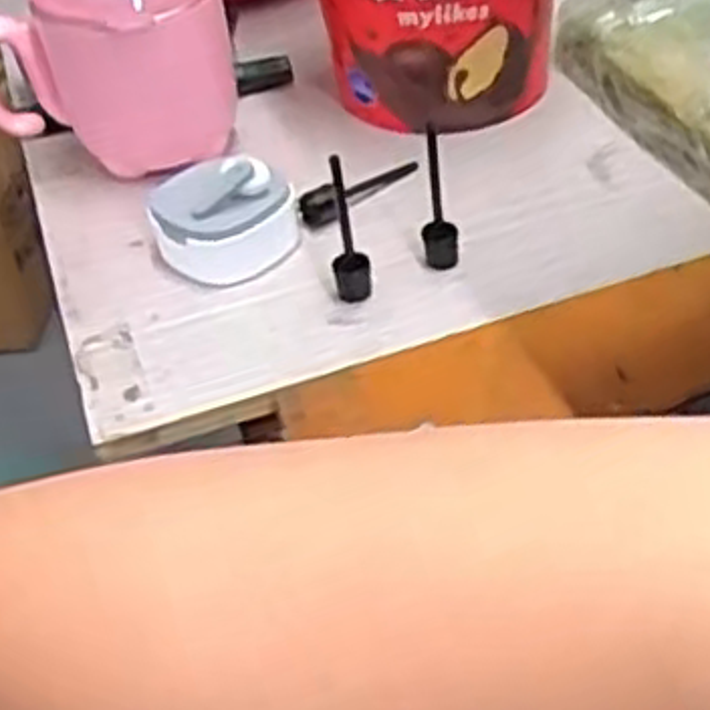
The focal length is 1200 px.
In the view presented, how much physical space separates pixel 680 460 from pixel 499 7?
0.418 metres

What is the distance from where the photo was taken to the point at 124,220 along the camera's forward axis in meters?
0.541

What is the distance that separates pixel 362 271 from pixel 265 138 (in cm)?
15.3

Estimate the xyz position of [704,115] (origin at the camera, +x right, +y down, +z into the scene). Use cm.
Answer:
(9.0, -6.2, 30.0)

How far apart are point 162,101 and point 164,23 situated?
35 mm

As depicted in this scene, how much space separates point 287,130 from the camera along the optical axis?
23.83 inches

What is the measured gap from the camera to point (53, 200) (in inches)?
22.34

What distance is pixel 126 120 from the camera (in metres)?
0.535

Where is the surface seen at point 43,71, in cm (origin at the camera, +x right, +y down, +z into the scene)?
(-13.6, -12.5, 54.6)

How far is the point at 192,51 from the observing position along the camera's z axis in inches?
20.21

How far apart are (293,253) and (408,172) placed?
0.072 meters

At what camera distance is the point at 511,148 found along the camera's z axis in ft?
1.850

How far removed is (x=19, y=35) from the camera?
1.756 feet

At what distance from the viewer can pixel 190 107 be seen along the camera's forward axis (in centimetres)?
53.0

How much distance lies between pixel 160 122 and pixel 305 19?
173mm

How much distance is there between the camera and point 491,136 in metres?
0.568

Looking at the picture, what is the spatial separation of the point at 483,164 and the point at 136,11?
16.9 centimetres

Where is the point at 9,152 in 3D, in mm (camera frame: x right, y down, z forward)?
(-389, -232, 1419)
